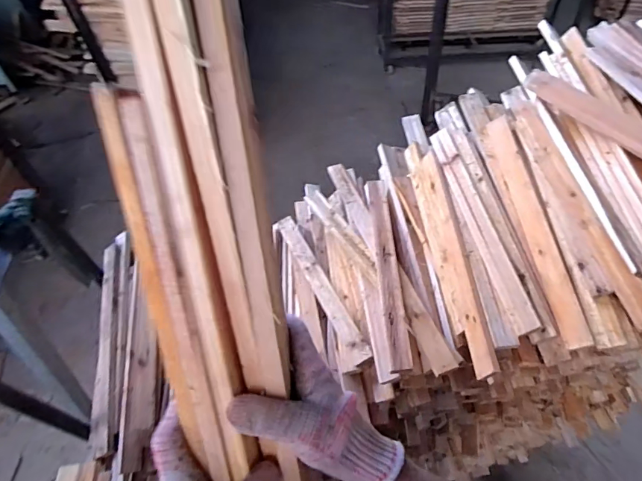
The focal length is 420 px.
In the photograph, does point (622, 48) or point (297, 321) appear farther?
point (622, 48)

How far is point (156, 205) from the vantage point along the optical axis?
0.273 metres

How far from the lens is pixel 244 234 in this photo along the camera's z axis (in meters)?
0.279

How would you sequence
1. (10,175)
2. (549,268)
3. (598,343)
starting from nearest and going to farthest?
1. (598,343)
2. (549,268)
3. (10,175)

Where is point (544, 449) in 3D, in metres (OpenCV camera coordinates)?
(0.993, 0.930, 1.694)

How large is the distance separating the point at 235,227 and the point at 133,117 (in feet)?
0.278

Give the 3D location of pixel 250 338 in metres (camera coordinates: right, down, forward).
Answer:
(-0.049, 0.071, 0.299)

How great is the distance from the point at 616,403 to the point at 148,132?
134.7cm

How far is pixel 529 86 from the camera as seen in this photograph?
789 millimetres

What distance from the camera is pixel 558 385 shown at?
88.2 cm

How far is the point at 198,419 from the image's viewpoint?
309 mm

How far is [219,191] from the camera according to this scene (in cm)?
26.8

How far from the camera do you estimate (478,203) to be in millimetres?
777

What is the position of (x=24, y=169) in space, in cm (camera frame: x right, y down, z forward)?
(-154.3, -35.9, 239.4)

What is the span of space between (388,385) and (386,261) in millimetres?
243

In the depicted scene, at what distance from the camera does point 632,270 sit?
557 millimetres

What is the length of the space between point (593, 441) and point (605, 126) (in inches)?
65.98

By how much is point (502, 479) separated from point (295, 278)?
1.370 metres

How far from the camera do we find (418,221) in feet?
2.872

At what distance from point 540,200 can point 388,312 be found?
1.130 feet

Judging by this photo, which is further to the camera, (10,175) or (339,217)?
(10,175)

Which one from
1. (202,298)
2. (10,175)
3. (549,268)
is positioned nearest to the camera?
(202,298)

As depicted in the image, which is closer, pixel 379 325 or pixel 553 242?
pixel 553 242
